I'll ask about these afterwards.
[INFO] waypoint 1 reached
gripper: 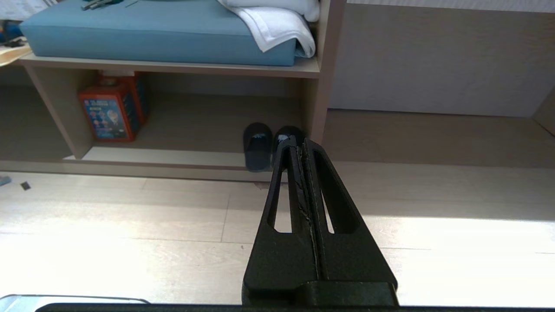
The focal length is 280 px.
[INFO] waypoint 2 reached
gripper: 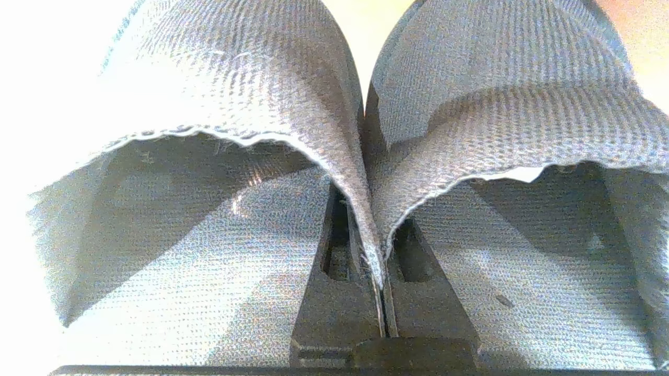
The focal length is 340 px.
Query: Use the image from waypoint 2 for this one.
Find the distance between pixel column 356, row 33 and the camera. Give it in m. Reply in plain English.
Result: The camera sees pixel column 356, row 33 at a depth of 0.286 m.
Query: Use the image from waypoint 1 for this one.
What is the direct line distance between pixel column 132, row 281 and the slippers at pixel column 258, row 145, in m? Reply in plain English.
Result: The 3D distance between pixel column 132, row 281 and the slippers at pixel column 258, row 145 comes to 0.567 m.
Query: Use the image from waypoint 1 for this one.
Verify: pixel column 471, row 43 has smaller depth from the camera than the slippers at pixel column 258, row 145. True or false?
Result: False.
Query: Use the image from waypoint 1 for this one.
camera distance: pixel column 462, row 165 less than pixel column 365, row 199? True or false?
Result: False.
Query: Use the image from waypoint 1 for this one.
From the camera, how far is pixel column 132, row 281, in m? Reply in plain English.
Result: In camera coordinates, pixel column 132, row 281 has a depth of 0.728 m.
